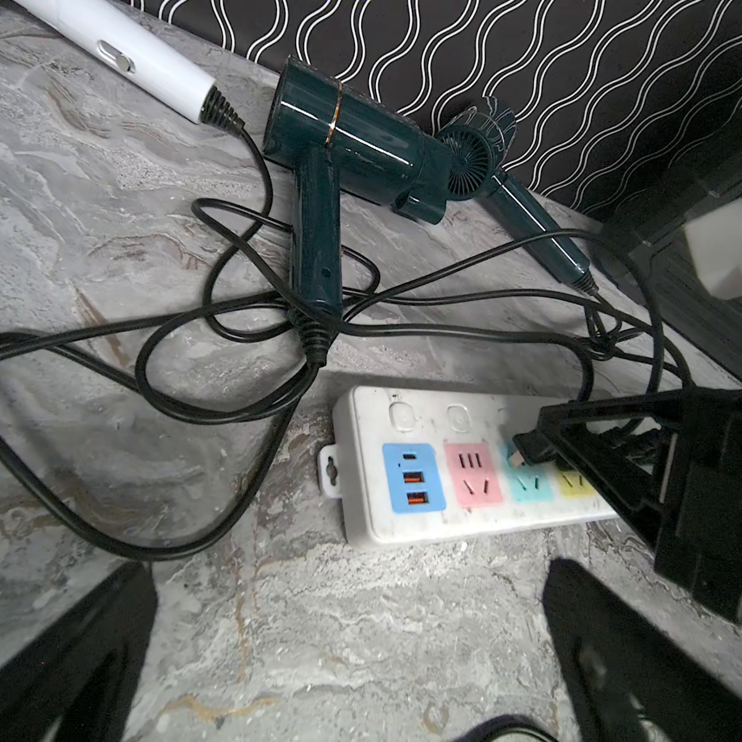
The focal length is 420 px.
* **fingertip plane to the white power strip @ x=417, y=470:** 11.0 centimeters
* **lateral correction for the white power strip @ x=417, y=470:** right
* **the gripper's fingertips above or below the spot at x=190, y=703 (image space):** above
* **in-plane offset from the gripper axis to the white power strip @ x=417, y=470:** 3.5 centimeters to the right and 6.6 centimeters down
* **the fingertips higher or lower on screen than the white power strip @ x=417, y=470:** lower
